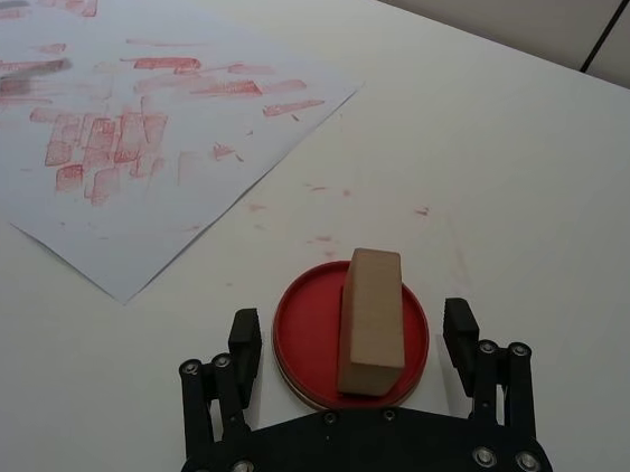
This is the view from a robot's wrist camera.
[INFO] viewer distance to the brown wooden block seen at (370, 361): 14 cm
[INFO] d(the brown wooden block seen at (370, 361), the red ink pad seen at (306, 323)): 5 cm
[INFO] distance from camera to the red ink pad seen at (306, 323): 18 cm
